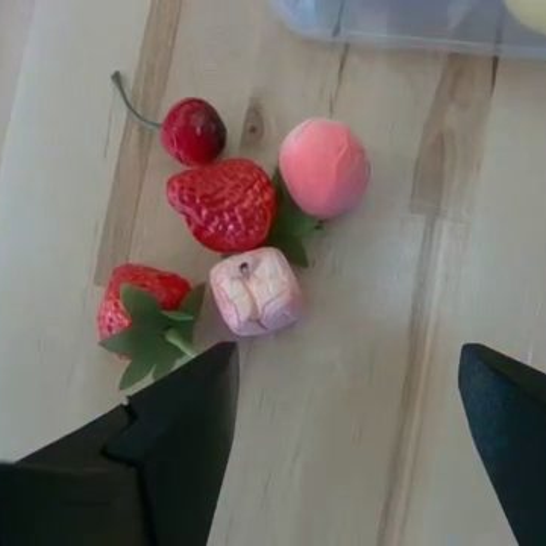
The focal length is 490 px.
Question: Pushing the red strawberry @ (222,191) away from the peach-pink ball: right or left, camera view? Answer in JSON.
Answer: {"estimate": "left"}

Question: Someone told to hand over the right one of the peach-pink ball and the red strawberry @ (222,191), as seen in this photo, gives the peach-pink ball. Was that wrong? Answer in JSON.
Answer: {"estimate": "no"}

